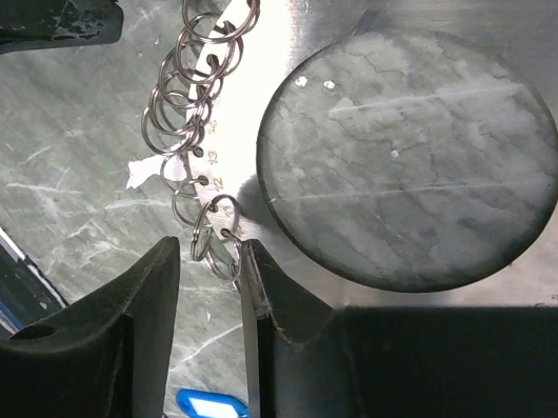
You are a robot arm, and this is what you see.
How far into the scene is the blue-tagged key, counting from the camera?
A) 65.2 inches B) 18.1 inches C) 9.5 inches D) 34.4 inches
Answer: C) 9.5 inches
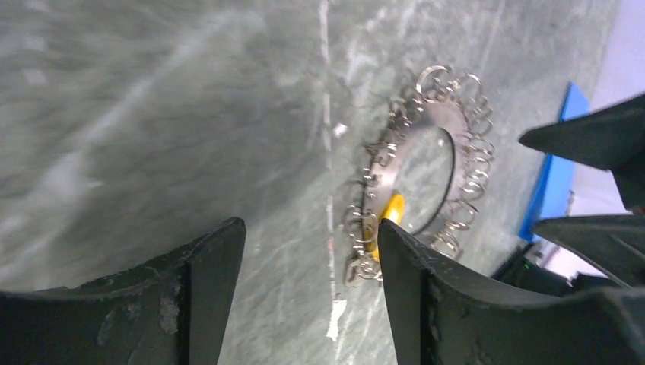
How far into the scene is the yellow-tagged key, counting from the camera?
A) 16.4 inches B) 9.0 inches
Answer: B) 9.0 inches
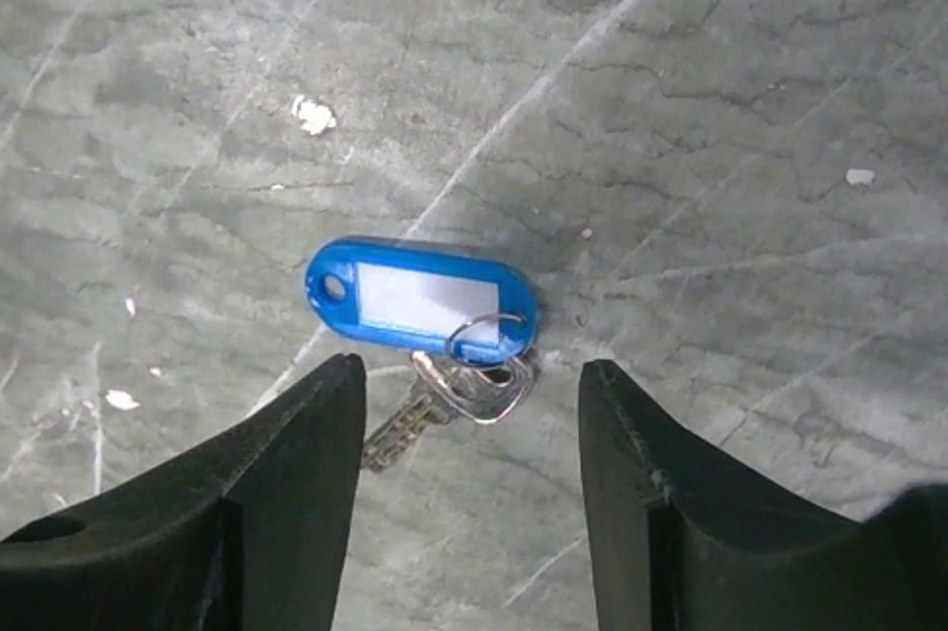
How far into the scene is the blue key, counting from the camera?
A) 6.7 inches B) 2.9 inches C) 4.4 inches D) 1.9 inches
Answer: A) 6.7 inches
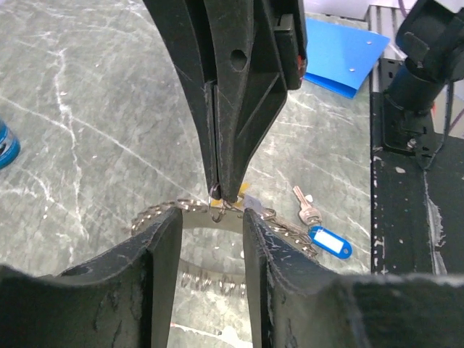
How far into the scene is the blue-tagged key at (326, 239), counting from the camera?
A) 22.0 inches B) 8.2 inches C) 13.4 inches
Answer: C) 13.4 inches
